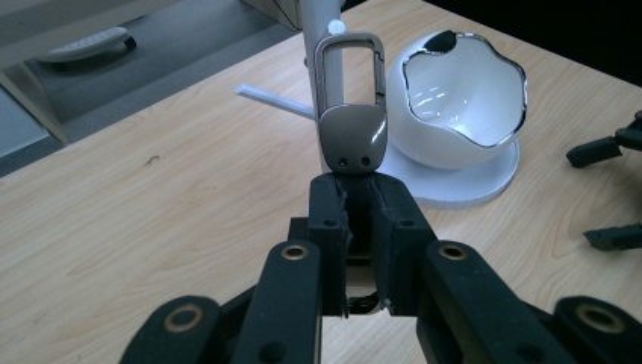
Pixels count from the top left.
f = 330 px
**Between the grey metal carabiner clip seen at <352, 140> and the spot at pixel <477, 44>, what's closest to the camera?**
grey metal carabiner clip seen at <352, 140>

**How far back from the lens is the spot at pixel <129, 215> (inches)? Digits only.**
13.5

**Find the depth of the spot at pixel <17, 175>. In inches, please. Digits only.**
15.3

